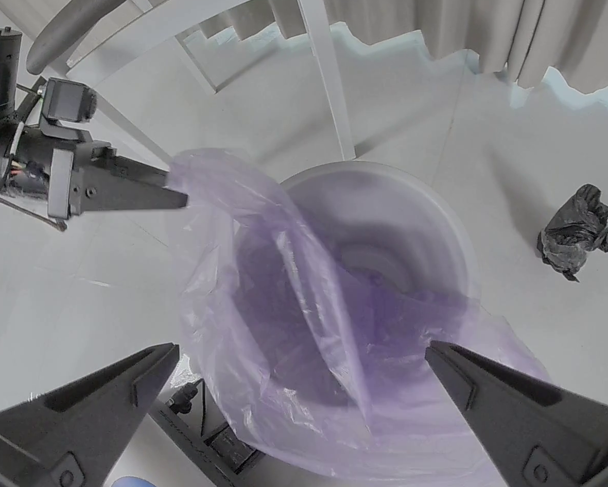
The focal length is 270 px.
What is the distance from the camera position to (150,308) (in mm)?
555

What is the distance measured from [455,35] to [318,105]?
0.37m

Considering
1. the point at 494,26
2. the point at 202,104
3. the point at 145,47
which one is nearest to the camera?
the point at 145,47

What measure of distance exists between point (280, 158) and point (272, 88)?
9.69 inches

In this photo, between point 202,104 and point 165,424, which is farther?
point 202,104

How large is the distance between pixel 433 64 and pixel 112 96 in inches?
50.68

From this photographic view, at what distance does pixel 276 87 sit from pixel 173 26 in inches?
18.30

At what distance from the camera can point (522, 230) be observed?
39.3 cm

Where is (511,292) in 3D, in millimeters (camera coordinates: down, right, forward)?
(89, 343, 375)

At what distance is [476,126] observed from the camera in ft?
1.53

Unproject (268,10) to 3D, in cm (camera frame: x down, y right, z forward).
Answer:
(-73.1, -11.1, 65.2)

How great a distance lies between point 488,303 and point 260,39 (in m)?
0.96

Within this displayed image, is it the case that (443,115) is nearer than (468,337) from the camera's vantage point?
No

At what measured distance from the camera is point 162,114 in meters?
0.76

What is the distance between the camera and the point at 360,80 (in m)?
0.58

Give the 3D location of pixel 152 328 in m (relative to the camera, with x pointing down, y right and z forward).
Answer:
(0.196, -0.338, 0.539)

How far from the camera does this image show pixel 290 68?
65.2cm

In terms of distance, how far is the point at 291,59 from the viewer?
663mm

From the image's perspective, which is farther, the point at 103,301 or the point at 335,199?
the point at 103,301

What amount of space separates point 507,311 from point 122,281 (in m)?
0.82

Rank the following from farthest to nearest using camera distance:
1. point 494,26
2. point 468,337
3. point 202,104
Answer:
point 202,104
point 494,26
point 468,337

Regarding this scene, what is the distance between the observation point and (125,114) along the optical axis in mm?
840

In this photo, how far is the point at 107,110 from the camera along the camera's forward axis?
1.024 feet
